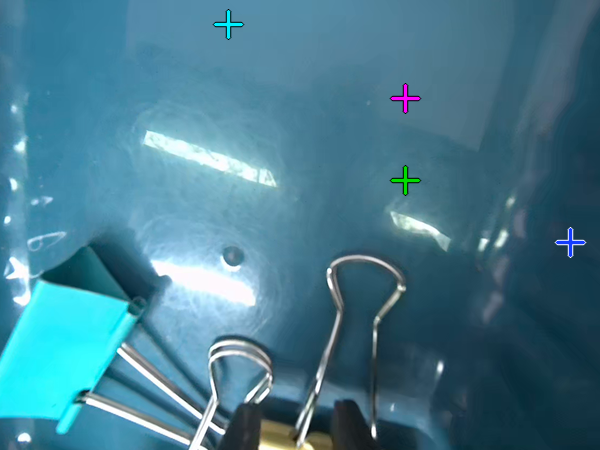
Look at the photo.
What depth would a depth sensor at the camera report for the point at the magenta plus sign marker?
85 mm
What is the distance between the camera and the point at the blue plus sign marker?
80 mm
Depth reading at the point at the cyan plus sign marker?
85 mm
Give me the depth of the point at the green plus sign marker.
90 mm
